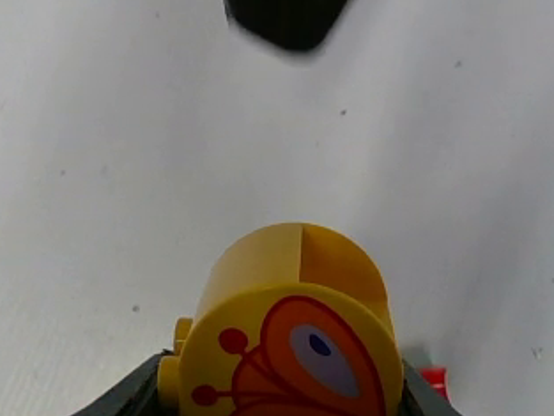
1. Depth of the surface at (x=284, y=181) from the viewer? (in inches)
12.5 inches
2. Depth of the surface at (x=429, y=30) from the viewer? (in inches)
13.0 inches
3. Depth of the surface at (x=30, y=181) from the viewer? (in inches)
12.6 inches
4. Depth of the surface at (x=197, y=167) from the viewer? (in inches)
12.6 inches
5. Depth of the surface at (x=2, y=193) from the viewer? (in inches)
12.5 inches
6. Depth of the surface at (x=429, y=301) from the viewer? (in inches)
12.0 inches
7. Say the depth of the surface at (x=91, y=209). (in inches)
12.5 inches
